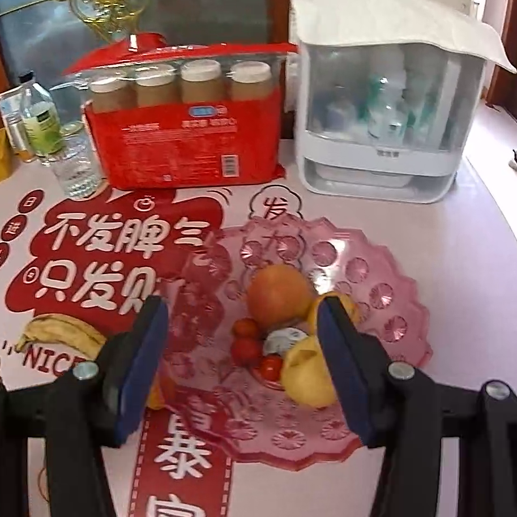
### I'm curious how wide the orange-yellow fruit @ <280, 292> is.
Around 71 mm

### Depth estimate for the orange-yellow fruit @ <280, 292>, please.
Around 344 mm

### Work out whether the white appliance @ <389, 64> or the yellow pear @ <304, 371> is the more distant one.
The white appliance

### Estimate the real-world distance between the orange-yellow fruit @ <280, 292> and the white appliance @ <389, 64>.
Around 313 mm

